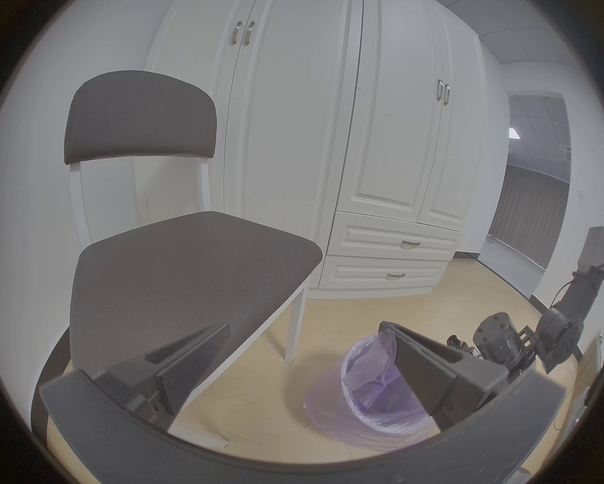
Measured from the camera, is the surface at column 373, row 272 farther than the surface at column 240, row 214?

yes

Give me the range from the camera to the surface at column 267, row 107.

The surface at column 267, row 107 sits about 42 cm away.

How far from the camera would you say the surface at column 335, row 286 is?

I'd estimate 75 cm.

